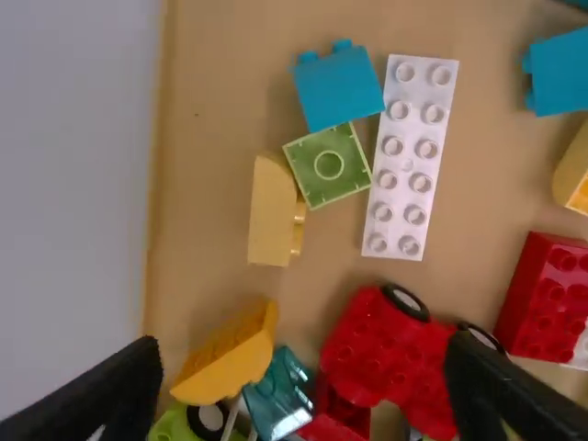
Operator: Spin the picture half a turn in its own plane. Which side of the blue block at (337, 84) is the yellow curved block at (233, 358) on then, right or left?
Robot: right
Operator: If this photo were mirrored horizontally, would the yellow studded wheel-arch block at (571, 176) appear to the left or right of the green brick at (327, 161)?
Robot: left
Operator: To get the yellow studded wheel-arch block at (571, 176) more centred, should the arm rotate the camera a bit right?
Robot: yes
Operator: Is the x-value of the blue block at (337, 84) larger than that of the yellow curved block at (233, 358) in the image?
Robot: yes
